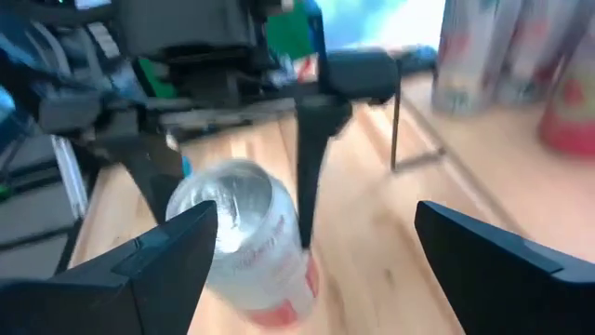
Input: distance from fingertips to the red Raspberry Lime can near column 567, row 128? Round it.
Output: 25 cm.
